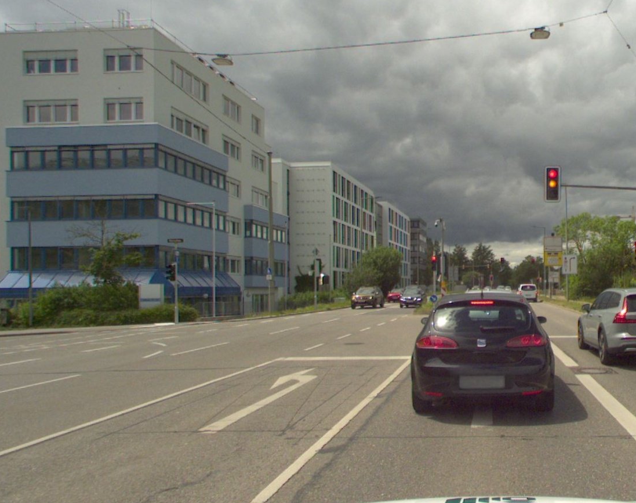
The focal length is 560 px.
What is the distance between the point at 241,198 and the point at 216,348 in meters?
44.3

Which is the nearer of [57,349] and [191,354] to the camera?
[191,354]

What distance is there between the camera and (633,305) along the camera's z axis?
9.08m

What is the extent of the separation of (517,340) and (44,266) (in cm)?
4752

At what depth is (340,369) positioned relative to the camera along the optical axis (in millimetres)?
10799

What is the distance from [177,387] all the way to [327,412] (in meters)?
3.66

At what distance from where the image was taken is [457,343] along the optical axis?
20.4 ft

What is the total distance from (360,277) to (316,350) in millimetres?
38909

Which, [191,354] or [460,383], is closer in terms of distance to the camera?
[460,383]

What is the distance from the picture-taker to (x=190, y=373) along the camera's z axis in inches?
460

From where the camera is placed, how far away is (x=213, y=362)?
43.8ft

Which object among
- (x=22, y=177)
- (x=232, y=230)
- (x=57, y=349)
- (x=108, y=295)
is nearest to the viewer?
(x=57, y=349)

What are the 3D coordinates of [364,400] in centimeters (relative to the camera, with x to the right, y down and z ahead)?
(66, 198, 762)

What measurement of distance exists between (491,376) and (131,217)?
142 feet

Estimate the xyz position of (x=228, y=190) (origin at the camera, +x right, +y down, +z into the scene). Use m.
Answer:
(-7.50, -5.60, 58.13)

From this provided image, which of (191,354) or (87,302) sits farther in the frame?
(87,302)

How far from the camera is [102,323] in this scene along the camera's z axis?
34.7m

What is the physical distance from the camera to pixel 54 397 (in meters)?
9.90

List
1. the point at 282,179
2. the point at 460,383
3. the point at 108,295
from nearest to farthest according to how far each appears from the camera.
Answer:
the point at 460,383
the point at 108,295
the point at 282,179

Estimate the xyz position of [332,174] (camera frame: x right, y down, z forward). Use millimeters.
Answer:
(2790, -10622, 82045)

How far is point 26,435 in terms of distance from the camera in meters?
7.04

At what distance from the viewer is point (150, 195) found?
4608cm

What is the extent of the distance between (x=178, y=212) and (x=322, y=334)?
33543 mm
